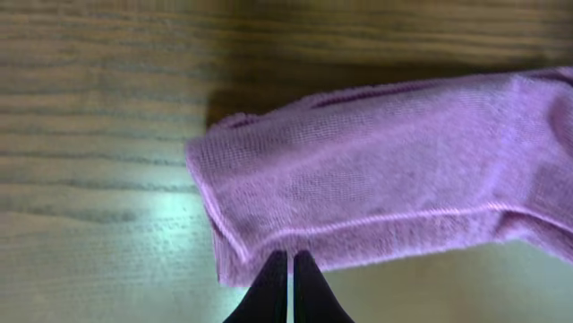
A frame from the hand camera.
Query: The spot at x=14, y=140 is how far from the camera?
Result: 0.135 m
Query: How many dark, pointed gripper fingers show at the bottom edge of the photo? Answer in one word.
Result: Two
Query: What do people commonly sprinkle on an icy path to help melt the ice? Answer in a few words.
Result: Salt, usually rock salt
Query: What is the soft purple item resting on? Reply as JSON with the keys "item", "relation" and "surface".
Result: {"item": "soft purple item", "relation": "on", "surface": "wooden table"}
Query: What depth would a depth sensor at the camera report for the purple cloth located at x=376, y=179?
Result: 0.163 m
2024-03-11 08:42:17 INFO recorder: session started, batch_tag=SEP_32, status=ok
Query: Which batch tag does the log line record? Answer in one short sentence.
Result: The batch tag is SEP_32.
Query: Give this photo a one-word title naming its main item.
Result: Cloth
